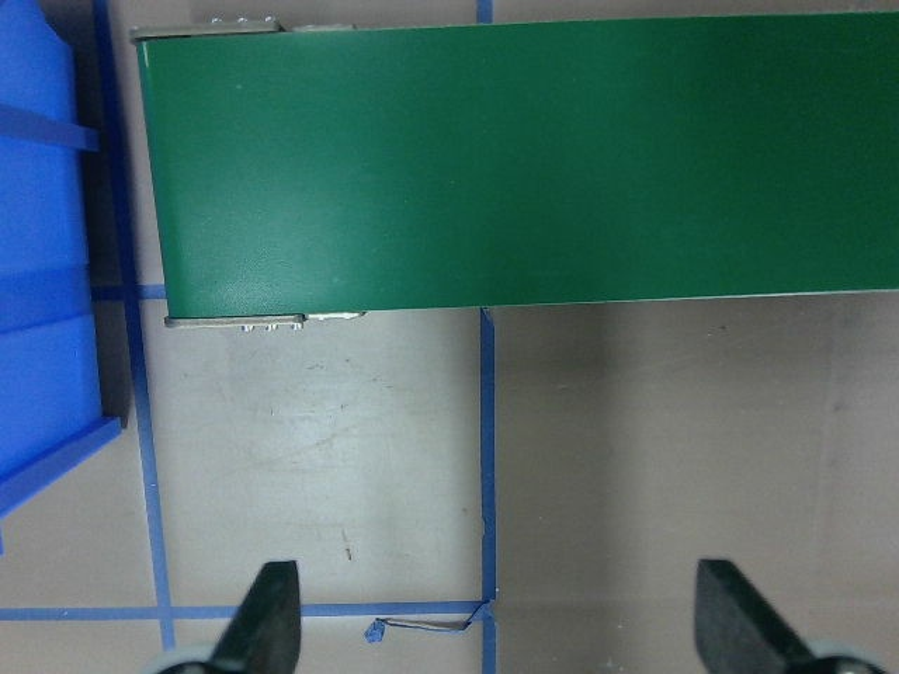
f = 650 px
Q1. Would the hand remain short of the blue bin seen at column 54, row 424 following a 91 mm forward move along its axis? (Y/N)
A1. Y.

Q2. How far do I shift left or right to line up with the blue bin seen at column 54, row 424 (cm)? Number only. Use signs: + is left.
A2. +25.4

